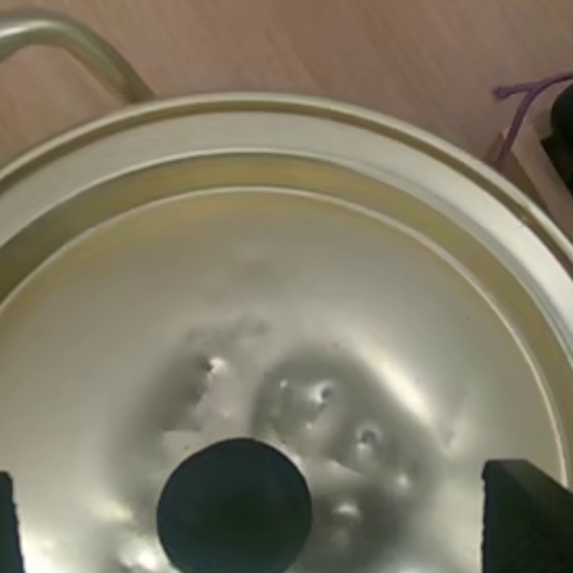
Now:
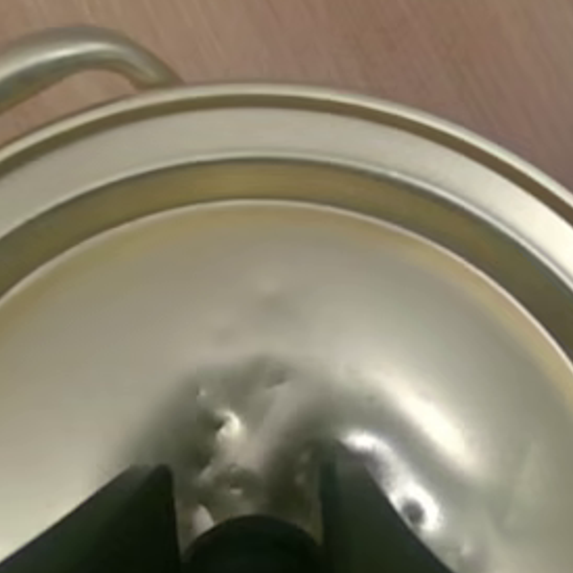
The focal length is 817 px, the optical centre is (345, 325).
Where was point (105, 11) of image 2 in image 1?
[56, 3]
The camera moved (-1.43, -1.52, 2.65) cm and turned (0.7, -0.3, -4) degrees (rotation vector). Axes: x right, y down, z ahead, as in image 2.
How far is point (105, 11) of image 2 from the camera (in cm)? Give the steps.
Match in image 1: (56, 3)
Lens distortion: small
Corrected for the turn = (56, 3) rotated by (-0.7, 0.3, 4) degrees = (85, -4)
Disparity in x = 85 − 105 = -20 px
Pixels from centre = 85 − 345 = -260 px
Depth = (focal length × move right − pixels from centre × move ahead) / disparity = (817 × (-1.43) − (-260) × 2.65) / (-20) = (-1168.31 − (-689)) / (-20) = -479.31 / (-20) = 24.0 cm
